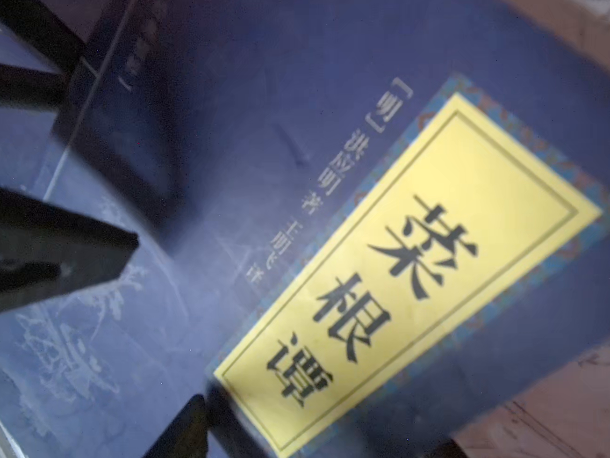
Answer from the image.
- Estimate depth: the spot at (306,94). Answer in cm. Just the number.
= 7.2
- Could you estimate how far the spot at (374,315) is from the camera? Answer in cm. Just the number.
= 7.1
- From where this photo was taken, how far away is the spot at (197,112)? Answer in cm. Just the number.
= 8.3
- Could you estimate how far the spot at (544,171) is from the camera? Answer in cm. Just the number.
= 5.6
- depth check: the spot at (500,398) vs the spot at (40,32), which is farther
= spot at (40,32)
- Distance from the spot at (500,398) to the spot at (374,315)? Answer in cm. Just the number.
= 2.7
